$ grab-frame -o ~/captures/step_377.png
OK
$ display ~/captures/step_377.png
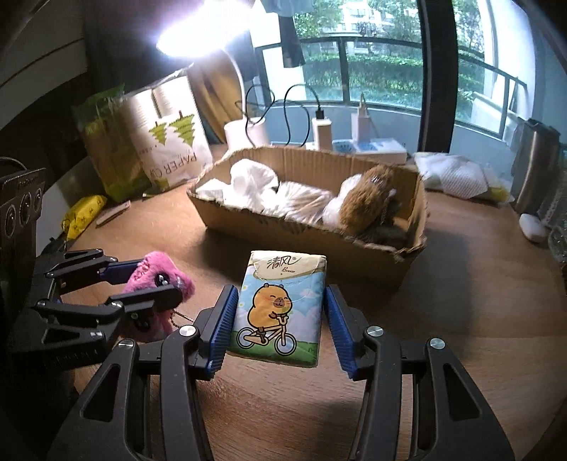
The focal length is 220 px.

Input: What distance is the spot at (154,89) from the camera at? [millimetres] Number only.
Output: 287
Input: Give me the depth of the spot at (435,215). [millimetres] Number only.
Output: 245
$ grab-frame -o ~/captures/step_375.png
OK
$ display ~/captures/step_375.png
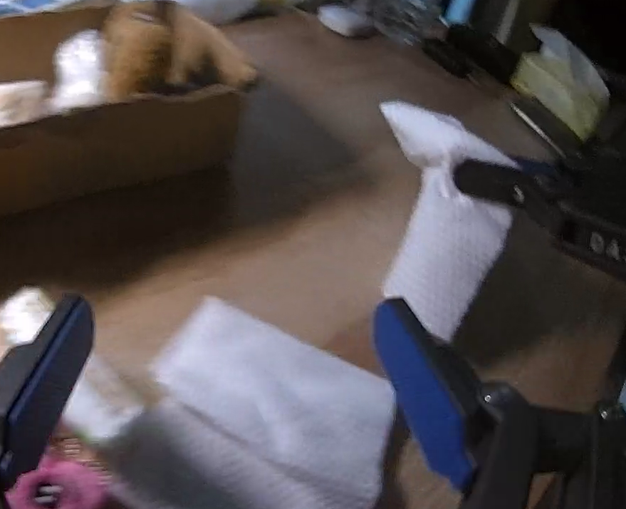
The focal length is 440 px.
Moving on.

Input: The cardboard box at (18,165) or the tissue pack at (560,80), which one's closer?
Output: cardboard box
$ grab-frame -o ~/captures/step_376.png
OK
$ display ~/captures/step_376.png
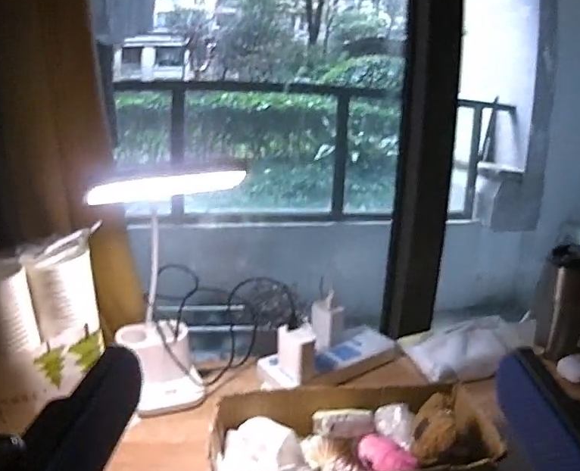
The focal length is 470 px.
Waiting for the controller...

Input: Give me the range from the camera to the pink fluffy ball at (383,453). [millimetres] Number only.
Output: 369
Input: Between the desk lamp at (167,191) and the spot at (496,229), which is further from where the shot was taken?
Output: spot at (496,229)
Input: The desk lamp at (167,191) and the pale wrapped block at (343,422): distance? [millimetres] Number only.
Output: 264
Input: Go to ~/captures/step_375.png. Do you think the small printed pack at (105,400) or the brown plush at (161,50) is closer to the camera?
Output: small printed pack
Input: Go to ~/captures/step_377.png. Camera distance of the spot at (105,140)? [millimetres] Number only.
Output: 315
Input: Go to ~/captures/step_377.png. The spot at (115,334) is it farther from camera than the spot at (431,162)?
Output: Nope
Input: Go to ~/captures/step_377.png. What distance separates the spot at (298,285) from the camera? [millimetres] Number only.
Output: 112
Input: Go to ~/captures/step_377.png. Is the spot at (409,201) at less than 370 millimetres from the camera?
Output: Yep
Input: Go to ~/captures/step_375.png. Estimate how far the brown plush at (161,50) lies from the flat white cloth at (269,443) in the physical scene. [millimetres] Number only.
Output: 190
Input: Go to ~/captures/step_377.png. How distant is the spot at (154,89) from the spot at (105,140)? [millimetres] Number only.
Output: 154
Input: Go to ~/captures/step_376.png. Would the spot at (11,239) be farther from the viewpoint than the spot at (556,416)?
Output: Yep
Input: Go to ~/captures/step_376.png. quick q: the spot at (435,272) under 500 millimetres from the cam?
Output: Nope
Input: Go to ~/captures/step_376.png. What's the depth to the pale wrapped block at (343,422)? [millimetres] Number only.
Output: 402
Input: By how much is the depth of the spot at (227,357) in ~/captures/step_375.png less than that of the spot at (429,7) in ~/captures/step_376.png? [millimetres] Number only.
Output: 421
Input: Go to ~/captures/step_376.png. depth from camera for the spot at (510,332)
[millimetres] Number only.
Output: 630
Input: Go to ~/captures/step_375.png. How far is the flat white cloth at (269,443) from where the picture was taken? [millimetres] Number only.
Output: 167
